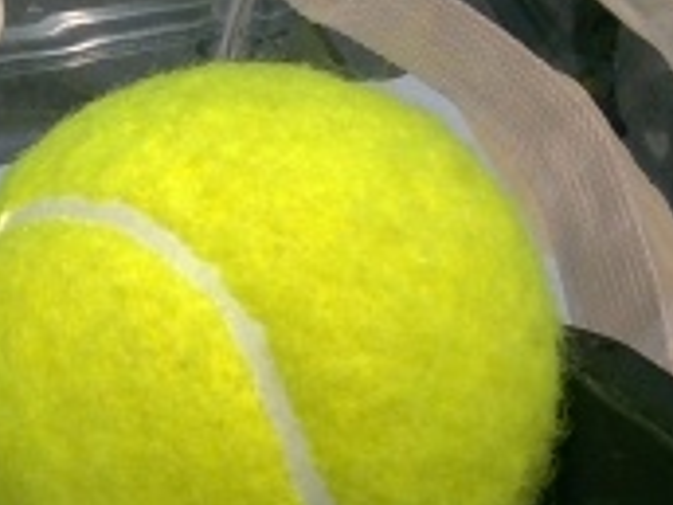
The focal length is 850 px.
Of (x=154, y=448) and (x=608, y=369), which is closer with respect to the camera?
(x=154, y=448)

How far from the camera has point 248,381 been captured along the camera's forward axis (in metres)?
0.066

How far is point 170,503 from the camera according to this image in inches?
2.61

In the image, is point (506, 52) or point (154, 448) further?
point (506, 52)

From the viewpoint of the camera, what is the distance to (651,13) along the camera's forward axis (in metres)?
0.210

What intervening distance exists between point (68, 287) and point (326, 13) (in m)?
0.195

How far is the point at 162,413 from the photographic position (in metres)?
0.066

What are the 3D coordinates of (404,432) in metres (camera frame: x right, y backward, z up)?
(0.005, -0.070, -0.015)

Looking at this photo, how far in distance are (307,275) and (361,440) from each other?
14 millimetres

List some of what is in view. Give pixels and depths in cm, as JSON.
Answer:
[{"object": "fuzzy yellow tennis ball", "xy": [256, 373], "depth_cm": 6.6}]

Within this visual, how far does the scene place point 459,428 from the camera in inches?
2.88

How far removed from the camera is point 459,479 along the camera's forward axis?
0.074 metres

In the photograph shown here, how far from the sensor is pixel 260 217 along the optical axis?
0.229 ft

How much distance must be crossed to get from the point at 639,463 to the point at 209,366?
0.135 ft

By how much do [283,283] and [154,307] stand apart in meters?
0.010

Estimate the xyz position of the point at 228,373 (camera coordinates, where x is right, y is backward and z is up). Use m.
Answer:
(-0.008, -0.066, -0.009)

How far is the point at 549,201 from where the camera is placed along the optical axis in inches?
9.68

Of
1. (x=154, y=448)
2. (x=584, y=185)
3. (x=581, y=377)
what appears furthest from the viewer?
(x=584, y=185)
